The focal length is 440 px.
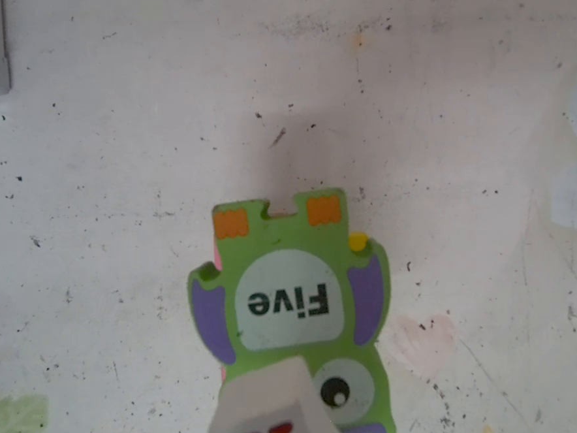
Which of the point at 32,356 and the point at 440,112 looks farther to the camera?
the point at 32,356

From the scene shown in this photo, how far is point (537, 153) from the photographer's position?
8.41 inches

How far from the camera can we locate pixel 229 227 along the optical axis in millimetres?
118

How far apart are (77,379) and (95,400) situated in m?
0.014

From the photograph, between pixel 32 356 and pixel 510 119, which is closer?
pixel 510 119

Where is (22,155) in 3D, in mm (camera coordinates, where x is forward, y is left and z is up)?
(231, 133, 28)

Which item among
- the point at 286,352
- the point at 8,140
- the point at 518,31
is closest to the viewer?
the point at 286,352

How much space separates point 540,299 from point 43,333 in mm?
259

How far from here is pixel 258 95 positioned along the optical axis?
0.221m

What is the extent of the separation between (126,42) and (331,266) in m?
0.168

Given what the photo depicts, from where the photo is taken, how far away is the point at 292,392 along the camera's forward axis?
8.2 centimetres

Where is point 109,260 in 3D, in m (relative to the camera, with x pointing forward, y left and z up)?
(0.232, 0.091, -0.022)

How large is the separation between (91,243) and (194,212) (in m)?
0.055

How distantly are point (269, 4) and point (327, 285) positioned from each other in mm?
154

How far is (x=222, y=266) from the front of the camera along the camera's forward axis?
0.119m

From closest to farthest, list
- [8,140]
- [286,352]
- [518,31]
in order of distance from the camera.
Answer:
[286,352] → [518,31] → [8,140]

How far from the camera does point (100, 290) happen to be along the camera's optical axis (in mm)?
234

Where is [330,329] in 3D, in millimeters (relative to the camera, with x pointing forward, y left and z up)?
(117, -12, -29)

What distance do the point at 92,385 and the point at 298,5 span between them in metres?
0.211

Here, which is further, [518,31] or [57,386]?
[57,386]

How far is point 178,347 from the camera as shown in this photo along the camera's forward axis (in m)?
0.233

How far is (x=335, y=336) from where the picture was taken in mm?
117

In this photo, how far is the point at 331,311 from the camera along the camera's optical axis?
117 mm
